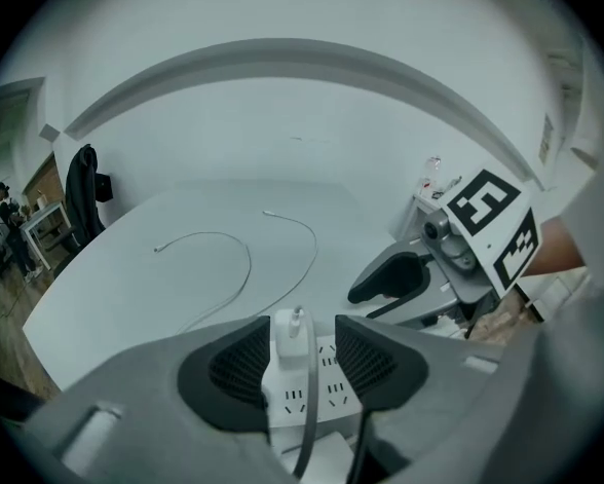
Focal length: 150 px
**Question:** Quick one: depth of the spot at pixel column 368, row 209?
**Answer:** 104 cm

**Question:** Work out whether the spot at pixel column 319, row 183 or the spot at pixel column 371, row 275 is the more distant one.
**Answer:** the spot at pixel column 319, row 183

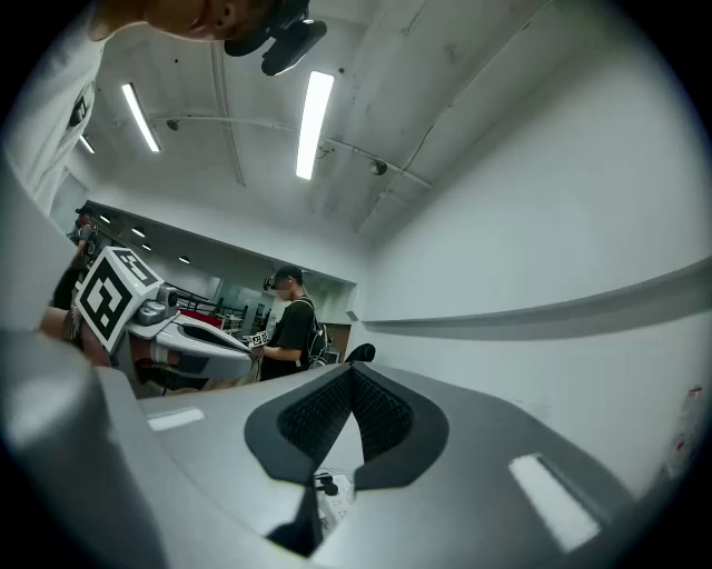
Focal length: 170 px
**Question:** Quick one: depth of the spot at pixel column 472, row 251?
**Answer:** 109 cm

**Question:** Work out whether the spot at pixel column 259, row 170 or the spot at pixel column 374, row 235 is the more distant one.
**Answer:** the spot at pixel column 374, row 235

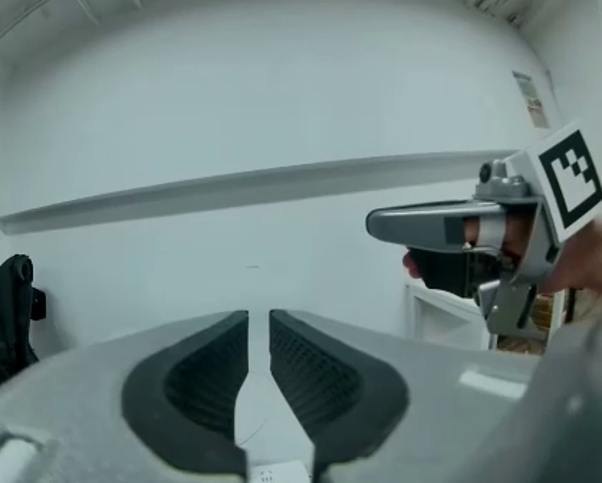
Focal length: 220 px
**Question:** Quick one: depth of the spot at pixel column 257, row 137?
**Answer:** 100 cm

**Question:** Work out whether the spot at pixel column 250, row 46 or the spot at pixel column 135, row 278 is the more distant one.
**Answer:** the spot at pixel column 135, row 278

